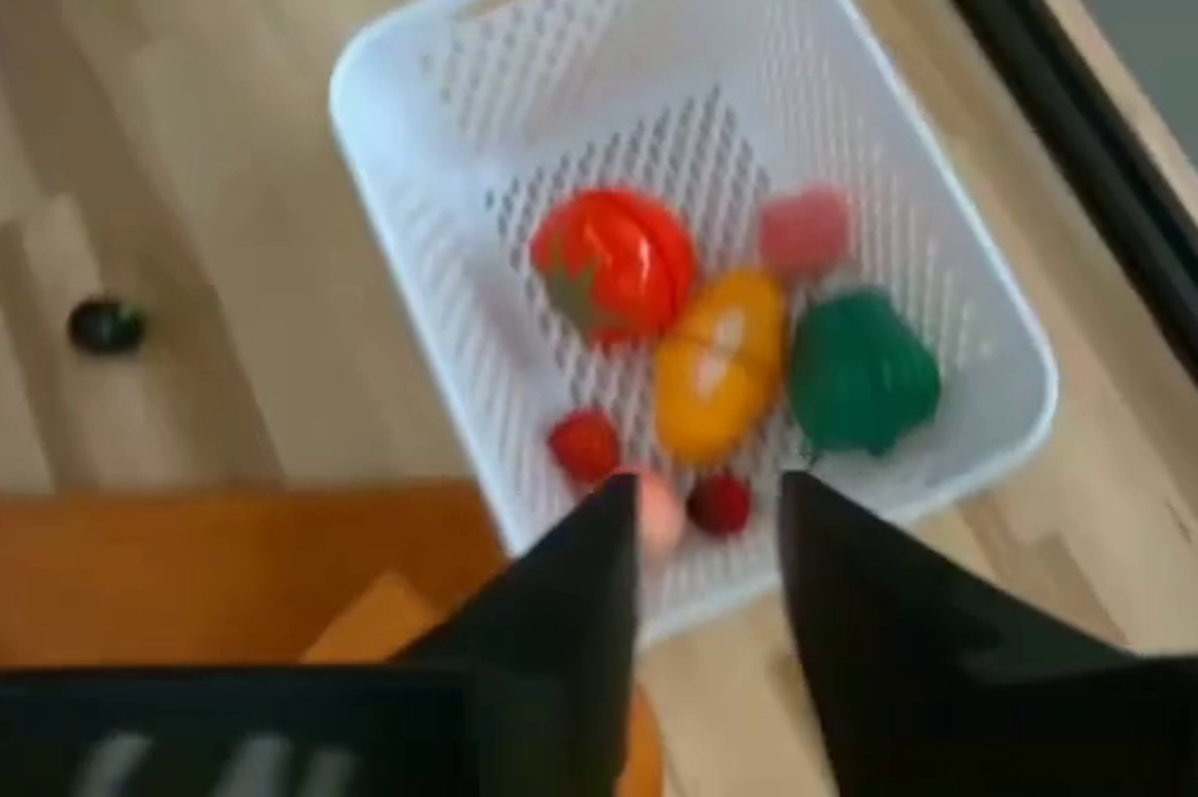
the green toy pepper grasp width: 1.8 inches
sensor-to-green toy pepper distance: 9.5 inches
